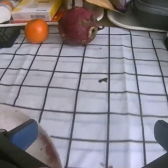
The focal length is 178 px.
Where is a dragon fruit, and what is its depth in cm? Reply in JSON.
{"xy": [79, 25], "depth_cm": 30.1}
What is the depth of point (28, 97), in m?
0.255
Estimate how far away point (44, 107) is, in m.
0.245
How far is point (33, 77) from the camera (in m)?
0.284
